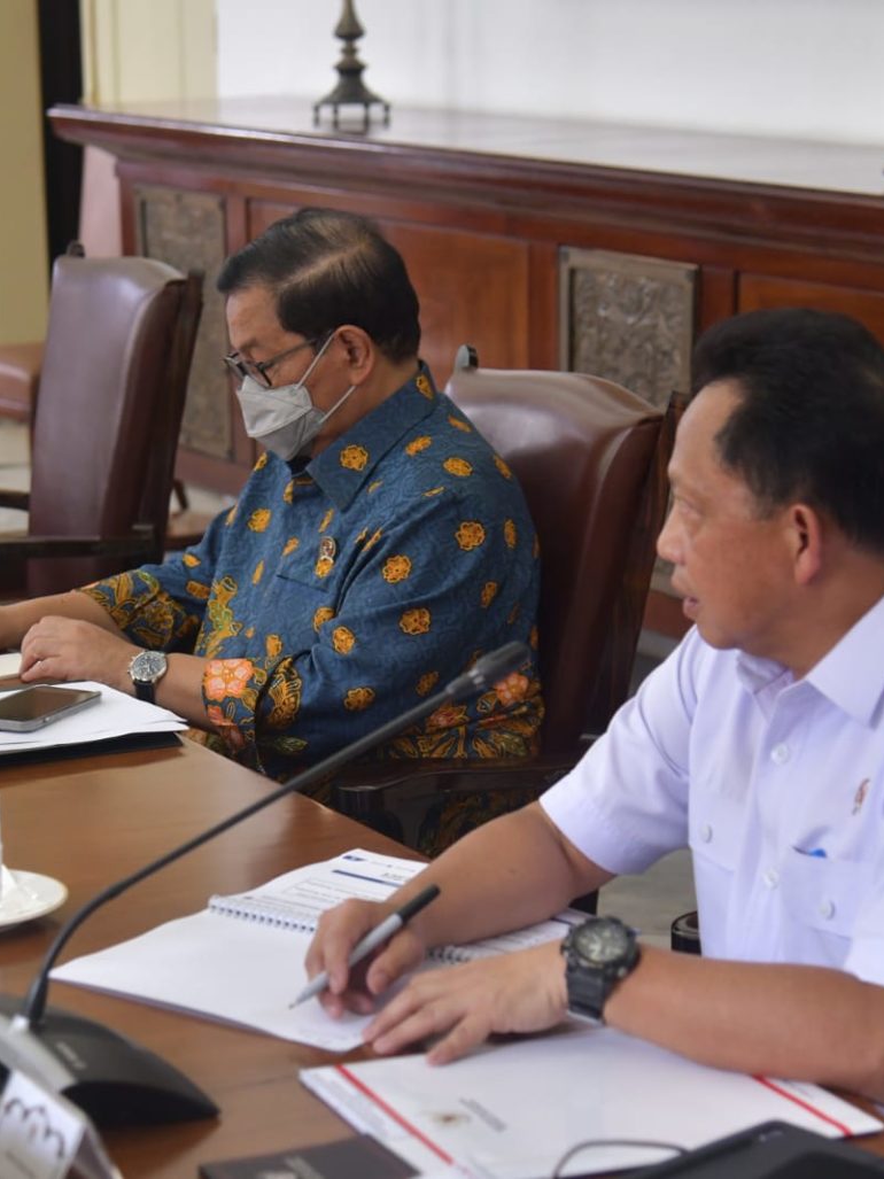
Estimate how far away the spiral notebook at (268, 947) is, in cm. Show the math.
Edges: (57, 977), (576, 914)
Real size ≈ 35.4 cm
Apparent size = sqrt((576 - 57)^2 + (977 - 914)^2) = 523 px
Focal length ≈ 2080 px
Depth = focal length * real size / apparent size = 2080 * 35.4 / 523 = 140.8 cm
